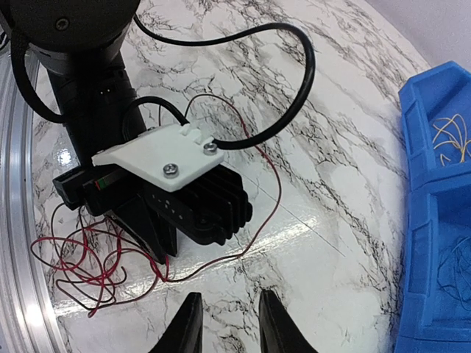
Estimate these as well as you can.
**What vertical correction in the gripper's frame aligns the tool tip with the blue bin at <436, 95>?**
74 millimetres up

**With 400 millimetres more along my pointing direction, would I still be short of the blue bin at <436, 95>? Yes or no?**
no

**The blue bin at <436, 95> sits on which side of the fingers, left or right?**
right

